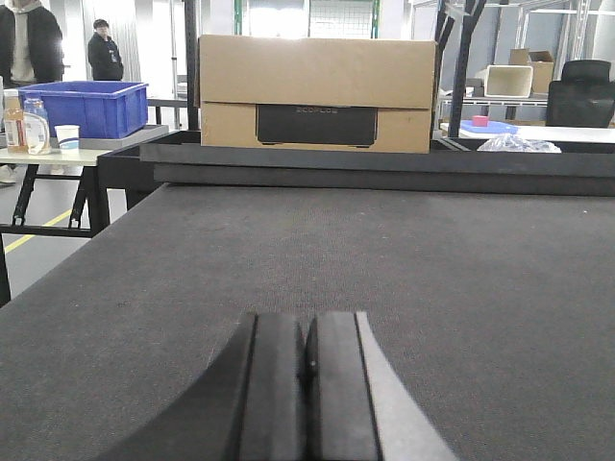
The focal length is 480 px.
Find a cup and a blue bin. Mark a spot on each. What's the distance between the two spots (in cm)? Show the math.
Cup: at (67, 137), depth ~ 142.2 cm
Blue bin: at (82, 107), depth ~ 146.4 cm
Difference across the image ~ 10.3 cm
Depth difference = 146.4 - 142.2 = 4.2 cm
Total distance = sqrt(difference across the image**2 + depth difference**2) = sqrt(10.3**2 + 4.2**2) = 11.1 cm
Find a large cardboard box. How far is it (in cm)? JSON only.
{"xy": [317, 91], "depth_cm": 91.8}
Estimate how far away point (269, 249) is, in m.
0.64
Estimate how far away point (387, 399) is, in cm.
8.3
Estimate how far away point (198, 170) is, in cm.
93.2
